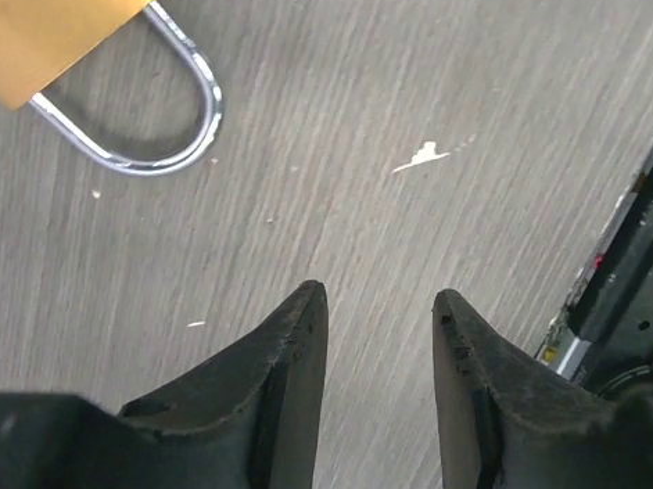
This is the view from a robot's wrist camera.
What is the distance between the camera and the spot at 383,290? No need to be exact. -> Approx. 27 cm
Would the spot at 234,438 be farther from the viewpoint than the spot at 94,230? Reply YES or NO. -> NO
What is the Euclidean distance between the spot at 243,180 and the spot at 94,230? No need to be exact. -> Approx. 6 cm
Depth of the spot at 289,189 from the viewer? No need to be exact. -> Approx. 24 cm
Let me know the depth of the spot at 276,114. No need to be exact. -> Approx. 23 cm
What distance separates the spot at 243,180 from the camera? No need to be exact. -> Approx. 24 cm
In this picture, how far from the camera is the spot at 261,218? No need to be exact. -> Approx. 25 cm
